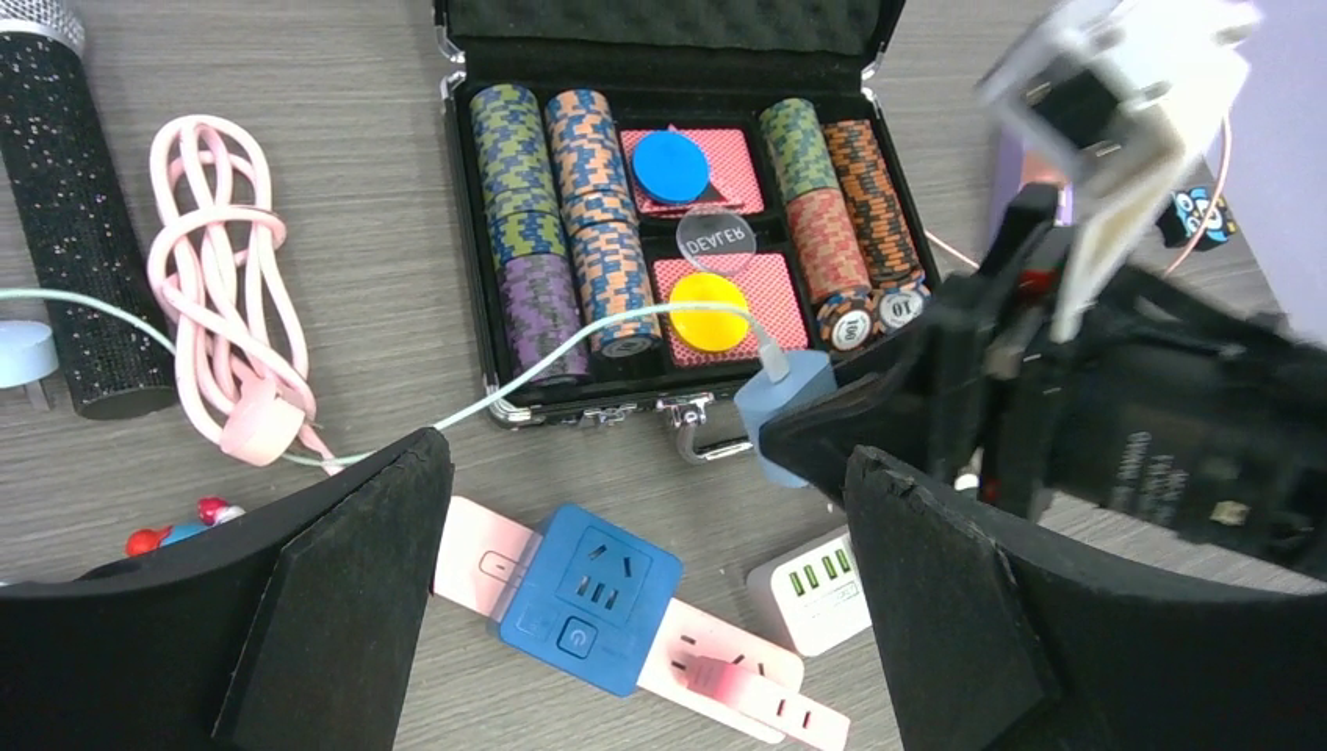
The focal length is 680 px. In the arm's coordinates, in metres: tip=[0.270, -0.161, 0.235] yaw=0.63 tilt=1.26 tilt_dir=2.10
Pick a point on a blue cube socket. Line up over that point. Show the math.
Blue cube socket: at (592, 595)
Going straight down, the gripper lands at: (552, 541)
Offset right in the picture ≈ 0.017 m
Offset up in the picture ≈ -0.020 m
Picture right, in the arm's axes = (cos(yaw), sin(yaw)) = (cos(0.63), sin(0.63)) = (0.808, 0.589)
Picture up, in the arm's axes = (-sin(yaw), cos(yaw)) = (-0.589, 0.808)
Move = offset right * picture right + offset up * picture up = 0.017 * (0.808, 0.589) + (-0.020) * (-0.589, 0.808) = (0.026, -0.006) m
New position = tip + move = (0.270, -0.161) + (0.026, -0.006) = (0.296, -0.167) m
Length of the move = sqrt(0.026^2 + (-0.006)^2) = 0.027 m
Lined up already (within 0.02 m)? 0.027 >= 0.02, so no
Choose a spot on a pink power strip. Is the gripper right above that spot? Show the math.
Pink power strip: at (734, 689)
Going straight down, the gripper lands at: (552, 541)
Offset right in the picture ≈ 0.080 m
Offset up in the picture ≈ -0.057 m
Picture right, in the arm's axes = (cos(yaw), sin(yaw)) = (cos(0.63), sin(0.63)) = (0.808, 0.589)
Picture up, in the arm's axes = (-sin(yaw), cos(yaw)) = (-0.589, 0.808)
Move = offset right * picture right + offset up * picture up = 0.080 * (0.808, 0.589) + (-0.057) * (-0.589, 0.808) = (0.098, 0.001) m
New position = tip + move = (0.270, -0.161) + (0.098, 0.001) = (0.368, -0.160) m
Length of the move = sqrt(0.098^2 + 0.001^2) = 0.098 m
Lined up (within 0.02 m)? 0.098 >= 0.02, so no
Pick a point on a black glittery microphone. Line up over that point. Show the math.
Black glittery microphone: at (80, 235)
Going straight down, the gripper lands at: (552, 541)
Offset right in the picture ≈ -0.213 m
Offset up in the picture ≈ 0.133 m
Picture right, in the arm's axes = (cos(yaw), sin(yaw)) = (cos(0.63), sin(0.63)) = (0.808, 0.589)
Picture up, in the arm's axes = (-sin(yaw), cos(yaw)) = (-0.589, 0.808)
Move = offset right * picture right + offset up * picture up = -0.213 * (0.808, 0.589) + 0.133 * (-0.589, 0.808) = (-0.250, -0.018) m
New position = tip + move = (0.270, -0.161) + (-0.250, -0.018) = (0.020, -0.179) m
Length of the move = sqrt((-0.250)^2 + (-0.018)^2) = 0.251 m
Lined up already (within 0.02 m)? 0.251 >= 0.02, so no
